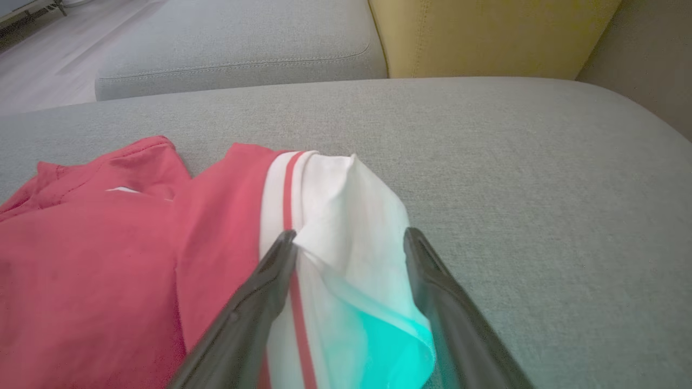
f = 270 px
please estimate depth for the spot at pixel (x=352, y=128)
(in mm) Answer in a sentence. From where the picture was taken, the spot at pixel (x=352, y=128) is about 244 mm away.
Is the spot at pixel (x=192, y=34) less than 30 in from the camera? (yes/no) yes
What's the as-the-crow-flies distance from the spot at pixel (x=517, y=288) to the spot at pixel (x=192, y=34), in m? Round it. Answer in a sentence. The straight-line distance between the spot at pixel (x=517, y=288) and the spot at pixel (x=192, y=34) is 0.63 m.
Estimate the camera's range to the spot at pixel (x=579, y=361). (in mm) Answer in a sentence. From the viewpoint of this photo, the spot at pixel (x=579, y=361) is 130 mm away.
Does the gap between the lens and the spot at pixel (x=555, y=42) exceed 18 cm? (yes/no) yes
